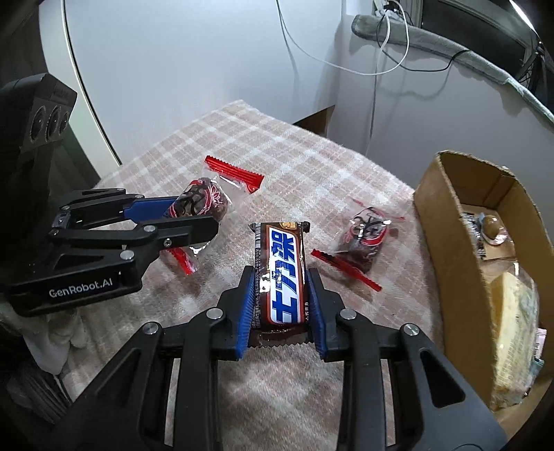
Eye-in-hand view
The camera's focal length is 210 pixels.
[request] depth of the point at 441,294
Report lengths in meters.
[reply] 0.124 m
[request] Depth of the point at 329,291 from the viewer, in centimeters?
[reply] 9.6 cm
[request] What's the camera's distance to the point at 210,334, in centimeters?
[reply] 6.5 cm
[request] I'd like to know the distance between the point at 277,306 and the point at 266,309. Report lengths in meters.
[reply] 0.006 m
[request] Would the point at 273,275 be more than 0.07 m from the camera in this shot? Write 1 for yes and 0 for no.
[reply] 1
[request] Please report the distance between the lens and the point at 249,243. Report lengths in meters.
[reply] 0.169 m
